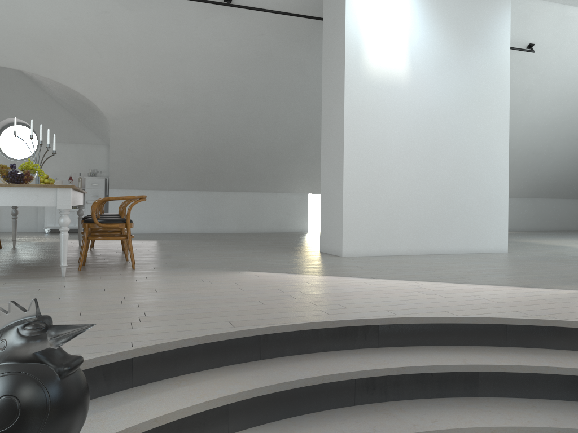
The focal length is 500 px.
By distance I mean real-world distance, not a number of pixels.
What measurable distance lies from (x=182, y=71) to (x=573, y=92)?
8.12 m

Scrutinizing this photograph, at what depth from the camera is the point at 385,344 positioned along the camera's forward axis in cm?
294

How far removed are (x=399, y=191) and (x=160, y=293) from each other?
3.91 meters

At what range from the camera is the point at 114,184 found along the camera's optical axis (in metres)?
10.1

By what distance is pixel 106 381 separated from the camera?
2.16 m

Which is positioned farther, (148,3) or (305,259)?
(148,3)

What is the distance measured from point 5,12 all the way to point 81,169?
435 centimetres

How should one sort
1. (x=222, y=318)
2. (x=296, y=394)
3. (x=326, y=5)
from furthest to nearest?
(x=326, y=5) → (x=222, y=318) → (x=296, y=394)

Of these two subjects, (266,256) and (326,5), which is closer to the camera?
(266,256)

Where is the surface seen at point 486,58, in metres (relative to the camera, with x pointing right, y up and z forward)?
(2.80, 2.03, 7.10)

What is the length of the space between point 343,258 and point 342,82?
2.24 m

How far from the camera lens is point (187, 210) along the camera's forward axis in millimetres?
10701

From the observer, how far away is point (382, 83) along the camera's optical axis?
6.52m

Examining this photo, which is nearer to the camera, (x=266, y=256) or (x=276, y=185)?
(x=266, y=256)

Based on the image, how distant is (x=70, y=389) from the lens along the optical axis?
4.44 ft

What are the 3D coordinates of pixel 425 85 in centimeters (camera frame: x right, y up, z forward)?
(185, 156, 675)

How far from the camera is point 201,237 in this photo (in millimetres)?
9596

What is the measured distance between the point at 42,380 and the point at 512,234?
39.5ft

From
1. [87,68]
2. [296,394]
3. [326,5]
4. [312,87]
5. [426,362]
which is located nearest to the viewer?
[296,394]

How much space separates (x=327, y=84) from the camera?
6.82 meters

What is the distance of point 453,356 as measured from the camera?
2.78 m

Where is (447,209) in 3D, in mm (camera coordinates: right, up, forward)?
(2175, -109, 6874)

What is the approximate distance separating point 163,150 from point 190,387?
306 inches
